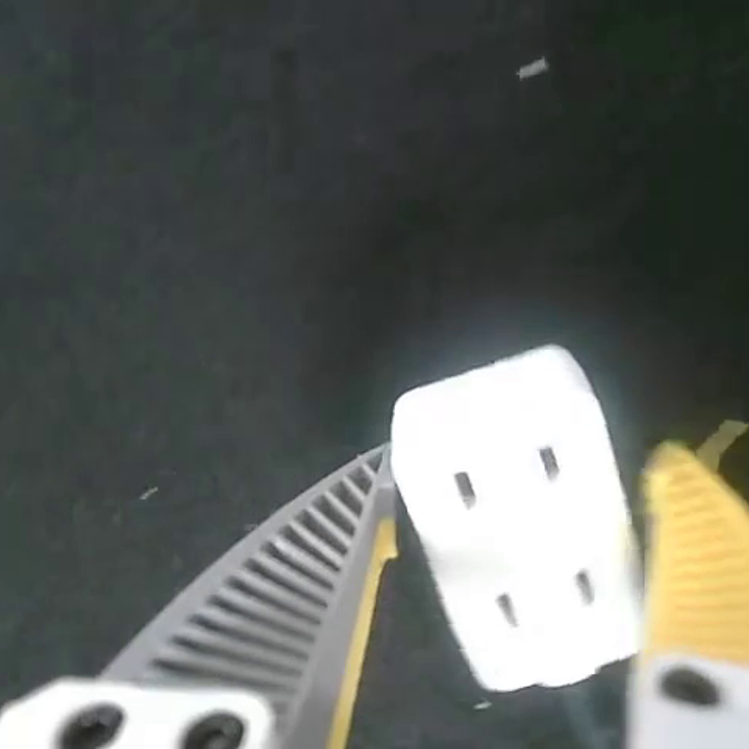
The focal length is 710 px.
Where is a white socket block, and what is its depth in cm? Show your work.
Location: (503, 464)
Opposite edges: (428, 558), (623, 493)
Span in the image = sqrt((623 - 428)**2 + (558 - 493)**2) = 206 px
Actual span ~ 3.2 cm
Depth = focal length * actual span / span in the image = 710 * 3.2 / 206 = 11.0 cm
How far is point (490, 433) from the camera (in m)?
0.105
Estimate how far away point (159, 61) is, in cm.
9.9
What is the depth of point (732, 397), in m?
0.110
